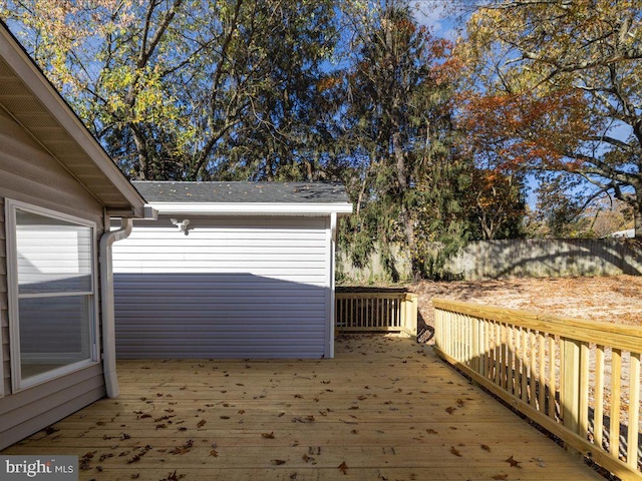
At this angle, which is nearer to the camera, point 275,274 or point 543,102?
point 275,274

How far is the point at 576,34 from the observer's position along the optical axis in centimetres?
808

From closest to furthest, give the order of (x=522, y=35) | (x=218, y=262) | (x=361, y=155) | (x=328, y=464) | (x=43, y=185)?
(x=328, y=464) → (x=43, y=185) → (x=218, y=262) → (x=522, y=35) → (x=361, y=155)

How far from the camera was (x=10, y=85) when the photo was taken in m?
2.42

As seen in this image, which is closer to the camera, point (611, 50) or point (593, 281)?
point (611, 50)

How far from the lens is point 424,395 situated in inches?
145

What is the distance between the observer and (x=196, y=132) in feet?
36.3

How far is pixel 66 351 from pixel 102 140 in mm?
10968

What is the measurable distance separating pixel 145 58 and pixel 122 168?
407cm

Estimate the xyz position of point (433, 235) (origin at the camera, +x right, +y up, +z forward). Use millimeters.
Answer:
(3644, 146, 11078)

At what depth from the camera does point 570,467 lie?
230 centimetres

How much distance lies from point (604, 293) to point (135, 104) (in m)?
13.6

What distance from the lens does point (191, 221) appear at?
5.20 metres

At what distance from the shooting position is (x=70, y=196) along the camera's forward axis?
10.6 ft

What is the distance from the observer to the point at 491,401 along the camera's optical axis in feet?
11.3

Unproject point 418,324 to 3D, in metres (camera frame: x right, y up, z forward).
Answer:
(2.29, -1.96, 8.02)

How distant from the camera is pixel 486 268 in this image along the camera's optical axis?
11.5 metres

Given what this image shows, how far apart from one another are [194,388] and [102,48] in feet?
36.9

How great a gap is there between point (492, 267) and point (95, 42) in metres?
14.3

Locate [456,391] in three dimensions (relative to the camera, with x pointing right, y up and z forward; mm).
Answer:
(1497, -1662, 3777)

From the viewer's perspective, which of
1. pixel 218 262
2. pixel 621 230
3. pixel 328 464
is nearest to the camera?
pixel 328 464

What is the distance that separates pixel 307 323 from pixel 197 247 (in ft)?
6.74

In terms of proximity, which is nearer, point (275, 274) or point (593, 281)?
point (275, 274)
